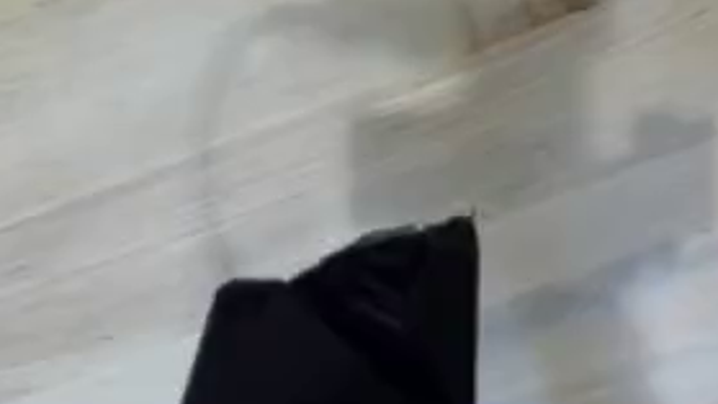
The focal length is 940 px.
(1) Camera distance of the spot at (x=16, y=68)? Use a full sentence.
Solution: In this image, the depth of the spot at (x=16, y=68) is roughly 52.9 centimeters.
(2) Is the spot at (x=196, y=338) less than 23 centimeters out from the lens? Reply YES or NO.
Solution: NO.
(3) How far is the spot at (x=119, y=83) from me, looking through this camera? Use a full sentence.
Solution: From the lens, the spot at (x=119, y=83) is about 52.5 centimeters away.
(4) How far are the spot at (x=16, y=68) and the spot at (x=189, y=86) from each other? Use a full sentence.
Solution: In the real scene, the spot at (x=16, y=68) and the spot at (x=189, y=86) are separated by 9.2 centimeters, point to point.
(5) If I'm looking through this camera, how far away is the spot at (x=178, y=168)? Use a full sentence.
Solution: The camera is separated from the spot at (x=178, y=168) by 52.8 centimeters.
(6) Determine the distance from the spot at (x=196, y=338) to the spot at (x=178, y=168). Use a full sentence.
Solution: The spot at (x=196, y=338) and the spot at (x=178, y=168) are 9.5 centimeters apart.
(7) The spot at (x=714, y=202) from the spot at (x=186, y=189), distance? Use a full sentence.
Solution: The spot at (x=186, y=189) lies at a distance from the spot at (x=714, y=202) of about 29.3 centimeters.
